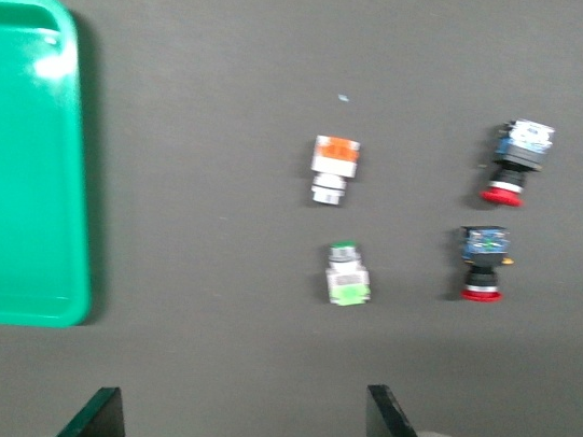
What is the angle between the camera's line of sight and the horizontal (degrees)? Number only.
82
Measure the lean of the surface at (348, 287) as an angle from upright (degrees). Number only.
87
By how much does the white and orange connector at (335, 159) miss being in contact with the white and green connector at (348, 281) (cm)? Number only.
3.8
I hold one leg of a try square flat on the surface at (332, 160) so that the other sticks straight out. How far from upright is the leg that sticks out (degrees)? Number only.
1
